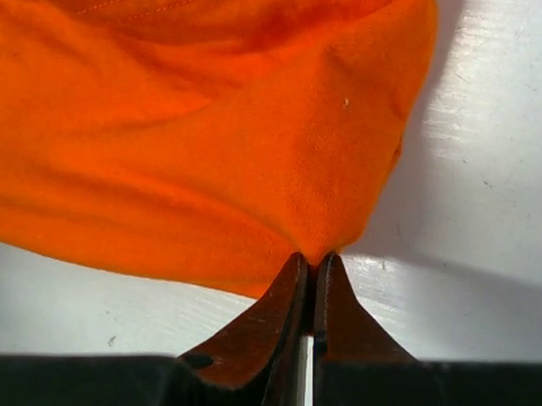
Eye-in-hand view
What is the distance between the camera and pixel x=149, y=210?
Its depth is about 19.0 cm.
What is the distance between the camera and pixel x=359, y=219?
Its depth is about 15.0 cm.
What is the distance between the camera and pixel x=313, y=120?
Its depth is about 14.5 cm.
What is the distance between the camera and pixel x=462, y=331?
Its depth is about 16.7 cm.
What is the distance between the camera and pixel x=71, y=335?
Its depth is about 26.6 cm.
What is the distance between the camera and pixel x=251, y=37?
Its depth is about 17.7 cm.
